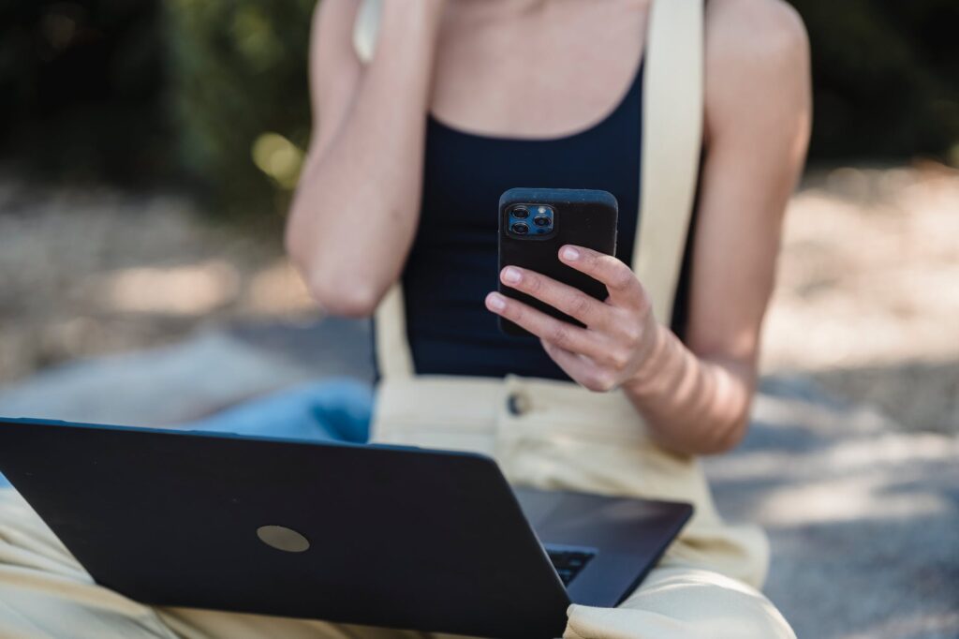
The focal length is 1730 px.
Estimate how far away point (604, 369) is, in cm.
114.3
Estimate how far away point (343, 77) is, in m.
1.55
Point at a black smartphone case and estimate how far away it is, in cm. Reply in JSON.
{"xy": [544, 251], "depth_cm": 113.0}
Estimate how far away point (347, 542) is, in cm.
108.4
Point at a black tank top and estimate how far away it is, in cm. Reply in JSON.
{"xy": [472, 233], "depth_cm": 143.8}
